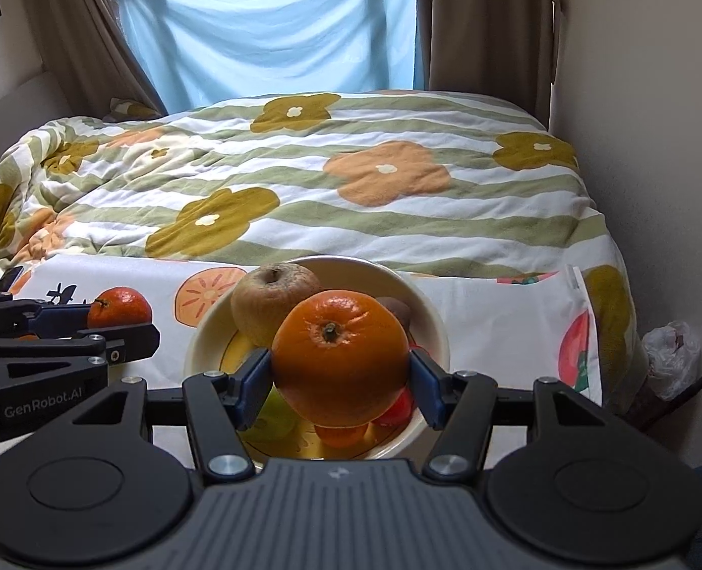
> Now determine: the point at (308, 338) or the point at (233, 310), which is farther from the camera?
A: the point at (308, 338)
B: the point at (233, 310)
B
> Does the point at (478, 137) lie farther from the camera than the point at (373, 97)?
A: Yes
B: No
B
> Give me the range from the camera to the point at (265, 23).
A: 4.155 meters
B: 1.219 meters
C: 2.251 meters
B
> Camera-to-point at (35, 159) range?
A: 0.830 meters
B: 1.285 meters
A
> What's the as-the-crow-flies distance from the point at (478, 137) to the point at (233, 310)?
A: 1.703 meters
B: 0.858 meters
B
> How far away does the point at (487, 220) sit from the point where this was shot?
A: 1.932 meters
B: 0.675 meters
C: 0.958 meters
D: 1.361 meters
B
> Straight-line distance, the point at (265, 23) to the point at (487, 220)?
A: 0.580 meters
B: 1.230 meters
B
